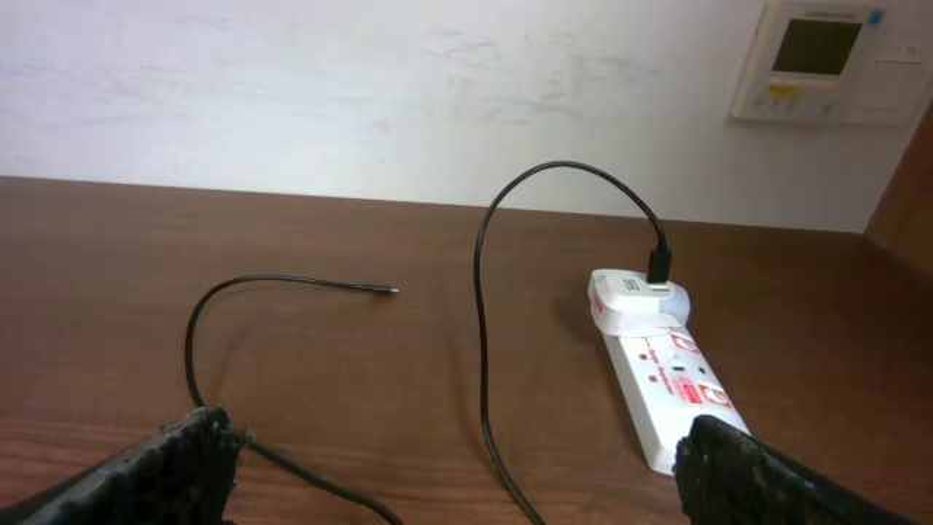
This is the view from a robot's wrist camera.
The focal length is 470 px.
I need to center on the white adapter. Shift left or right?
right
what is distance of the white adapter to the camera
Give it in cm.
32.4 centimeters
